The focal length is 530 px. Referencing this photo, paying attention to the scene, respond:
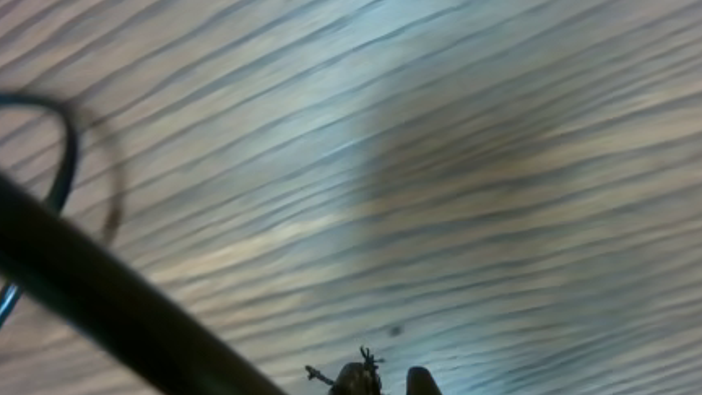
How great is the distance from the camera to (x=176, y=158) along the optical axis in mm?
181

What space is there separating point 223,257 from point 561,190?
4.55 inches

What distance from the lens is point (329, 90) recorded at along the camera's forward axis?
168mm

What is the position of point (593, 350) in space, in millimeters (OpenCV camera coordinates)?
(83, 52, 173)

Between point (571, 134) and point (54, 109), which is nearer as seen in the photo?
point (571, 134)

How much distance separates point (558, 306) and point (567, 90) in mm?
71

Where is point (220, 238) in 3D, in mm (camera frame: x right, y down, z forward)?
(-44, 14, 185)

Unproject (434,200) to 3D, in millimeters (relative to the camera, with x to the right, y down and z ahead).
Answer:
(27, 1, 171)

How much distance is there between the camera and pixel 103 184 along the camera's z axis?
0.615ft

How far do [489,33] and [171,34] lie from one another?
100 mm

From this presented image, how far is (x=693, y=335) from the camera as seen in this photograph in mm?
166

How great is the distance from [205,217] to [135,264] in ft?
0.105

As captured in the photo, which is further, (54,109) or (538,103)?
(54,109)

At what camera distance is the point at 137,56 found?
176mm

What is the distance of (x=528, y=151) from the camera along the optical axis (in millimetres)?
163

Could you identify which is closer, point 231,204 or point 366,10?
point 366,10

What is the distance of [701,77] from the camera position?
149 millimetres

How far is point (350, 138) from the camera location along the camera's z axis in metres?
0.171

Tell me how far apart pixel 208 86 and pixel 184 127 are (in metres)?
0.016

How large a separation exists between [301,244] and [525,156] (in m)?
0.079

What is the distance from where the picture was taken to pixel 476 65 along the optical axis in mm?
160
